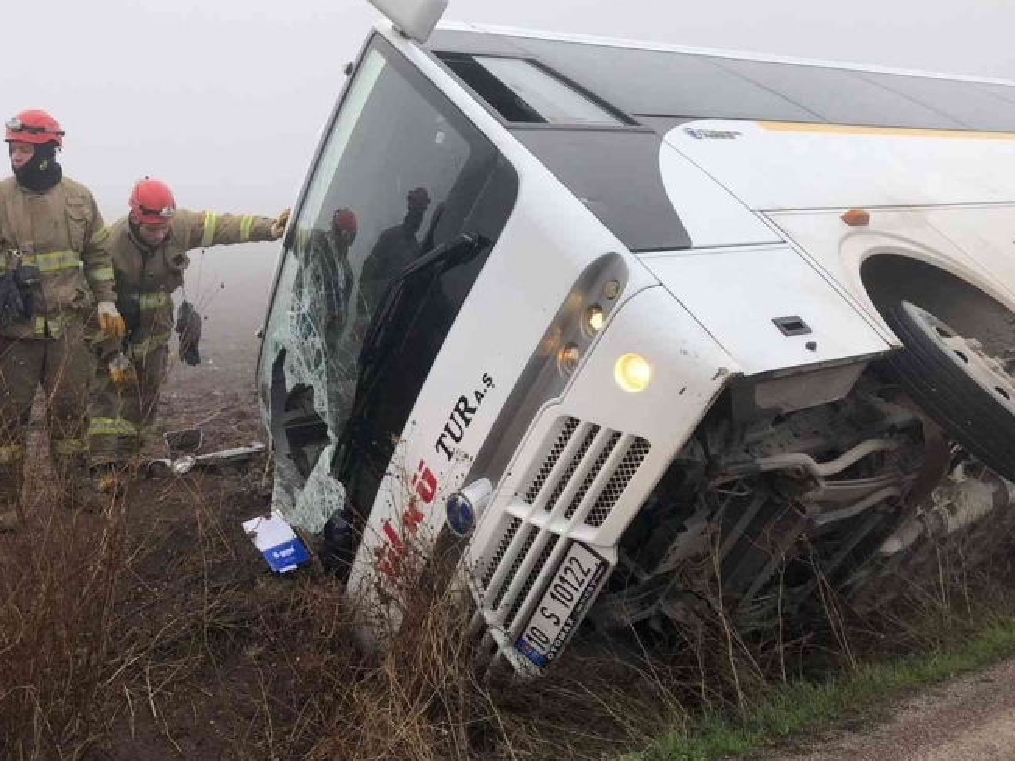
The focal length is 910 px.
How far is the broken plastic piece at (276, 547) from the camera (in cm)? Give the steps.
Endpoints: (258, 516), (296, 569)
True size ≈ 25.5 cm
Size in pixels = sqrt((296 - 258)^2 + (569 - 516)^2) = 65 px
Depth = focal length * true size / size in pixels = 910 * 25.5 / 65 = 357.0 cm
